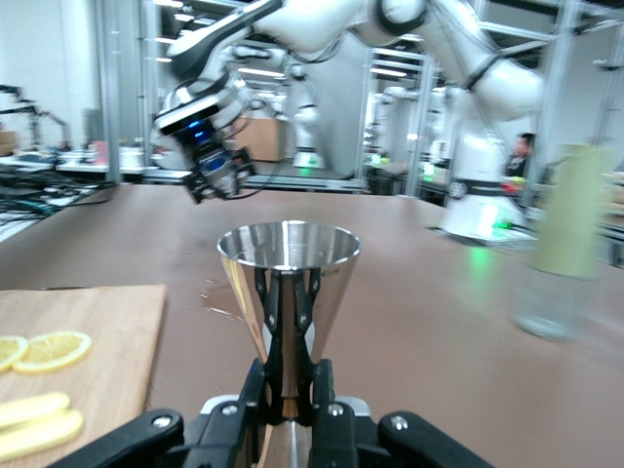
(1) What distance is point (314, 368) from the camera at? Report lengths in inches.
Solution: Approximately 5 inches
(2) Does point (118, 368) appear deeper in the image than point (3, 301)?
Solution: Nope
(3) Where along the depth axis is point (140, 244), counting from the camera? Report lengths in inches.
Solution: Approximately 28 inches
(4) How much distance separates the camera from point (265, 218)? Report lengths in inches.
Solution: Approximately 39 inches
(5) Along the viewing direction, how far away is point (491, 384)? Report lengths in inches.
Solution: Approximately 14 inches
